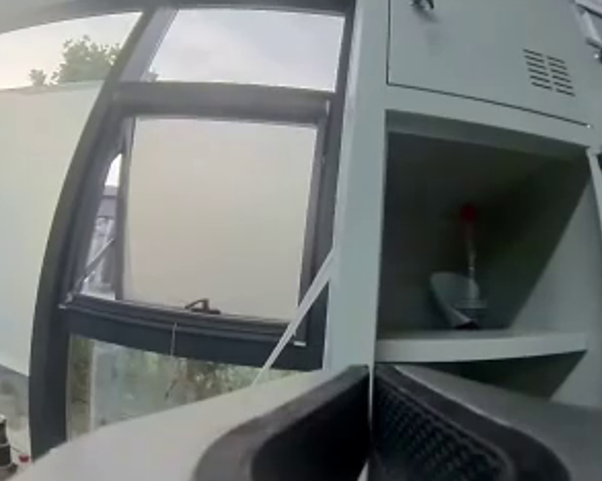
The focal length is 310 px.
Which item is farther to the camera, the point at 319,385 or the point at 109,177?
the point at 109,177

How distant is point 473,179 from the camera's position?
1.379ft

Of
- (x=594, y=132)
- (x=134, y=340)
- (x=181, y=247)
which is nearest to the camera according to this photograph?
(x=594, y=132)

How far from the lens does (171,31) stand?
128.3cm

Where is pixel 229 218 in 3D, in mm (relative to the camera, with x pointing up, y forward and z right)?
(74, 1108, -256)

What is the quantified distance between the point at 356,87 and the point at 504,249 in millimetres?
389

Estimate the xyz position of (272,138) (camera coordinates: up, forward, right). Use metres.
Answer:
(0.379, 1.137, -0.115)

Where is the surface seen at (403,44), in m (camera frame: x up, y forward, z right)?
(0.212, 0.282, 0.104)

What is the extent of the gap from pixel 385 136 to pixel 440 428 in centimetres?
24.9

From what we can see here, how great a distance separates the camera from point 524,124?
0.254 m

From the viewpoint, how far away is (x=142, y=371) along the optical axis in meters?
1.102

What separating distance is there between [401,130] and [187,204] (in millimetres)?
993

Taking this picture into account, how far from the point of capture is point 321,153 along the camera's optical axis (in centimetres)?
103.1

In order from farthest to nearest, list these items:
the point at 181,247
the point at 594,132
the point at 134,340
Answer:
1. the point at 181,247
2. the point at 134,340
3. the point at 594,132

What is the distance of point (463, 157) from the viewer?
34.5 centimetres

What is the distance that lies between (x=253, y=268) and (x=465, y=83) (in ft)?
2.982

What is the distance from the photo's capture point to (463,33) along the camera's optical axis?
0.282 m

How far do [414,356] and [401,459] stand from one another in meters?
0.198

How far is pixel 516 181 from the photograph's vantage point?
1.346 ft

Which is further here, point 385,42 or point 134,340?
point 134,340

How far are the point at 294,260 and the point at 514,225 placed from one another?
2.406 ft

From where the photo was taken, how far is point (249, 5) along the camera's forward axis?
125.0cm

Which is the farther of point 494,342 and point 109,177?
point 109,177
